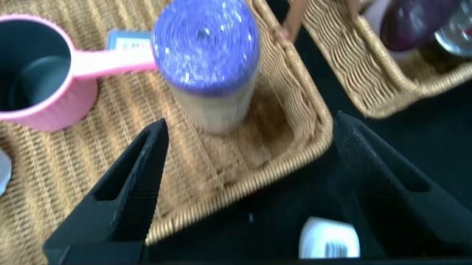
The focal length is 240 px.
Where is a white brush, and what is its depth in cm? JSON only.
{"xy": [330, 239], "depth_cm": 19.2}
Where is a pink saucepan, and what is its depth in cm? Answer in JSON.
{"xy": [37, 81], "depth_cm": 22.8}
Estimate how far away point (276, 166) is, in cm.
17.3
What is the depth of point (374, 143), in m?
0.09
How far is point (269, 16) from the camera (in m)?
0.19
